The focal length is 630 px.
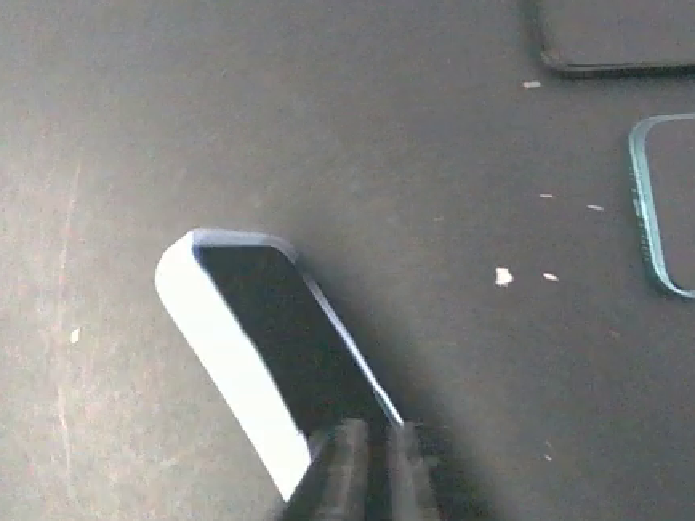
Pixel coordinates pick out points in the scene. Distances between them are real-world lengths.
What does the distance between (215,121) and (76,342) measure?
3.95 inches

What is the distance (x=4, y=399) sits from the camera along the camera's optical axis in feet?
0.77

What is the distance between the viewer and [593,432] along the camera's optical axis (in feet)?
0.75

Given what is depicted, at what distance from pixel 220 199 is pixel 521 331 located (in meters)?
0.13

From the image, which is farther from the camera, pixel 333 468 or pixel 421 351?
pixel 421 351

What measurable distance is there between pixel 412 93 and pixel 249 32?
0.239 feet

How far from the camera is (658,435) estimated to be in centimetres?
22.7

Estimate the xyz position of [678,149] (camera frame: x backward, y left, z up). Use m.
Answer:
(-0.240, -0.130, 0.043)

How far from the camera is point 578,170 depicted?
0.807 feet

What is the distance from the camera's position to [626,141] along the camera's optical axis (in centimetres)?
24.8

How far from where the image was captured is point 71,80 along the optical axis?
25.6cm

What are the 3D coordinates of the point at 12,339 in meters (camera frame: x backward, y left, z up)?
(-0.238, 0.126, -0.029)

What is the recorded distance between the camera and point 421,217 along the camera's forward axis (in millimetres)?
244

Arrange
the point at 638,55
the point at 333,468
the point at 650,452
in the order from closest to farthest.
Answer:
the point at 333,468 < the point at 650,452 < the point at 638,55

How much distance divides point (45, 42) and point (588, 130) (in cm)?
22.7

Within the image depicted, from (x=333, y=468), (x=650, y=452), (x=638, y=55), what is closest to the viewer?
(x=333, y=468)

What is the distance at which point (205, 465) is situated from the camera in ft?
0.75

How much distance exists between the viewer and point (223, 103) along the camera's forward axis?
0.25 metres

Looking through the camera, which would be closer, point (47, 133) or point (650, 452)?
point (650, 452)

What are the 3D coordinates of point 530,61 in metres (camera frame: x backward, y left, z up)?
(-0.254, -0.076, 0.082)

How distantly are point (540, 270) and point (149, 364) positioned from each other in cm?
15.2

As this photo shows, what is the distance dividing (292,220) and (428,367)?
7.6 centimetres

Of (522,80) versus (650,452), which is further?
(522,80)
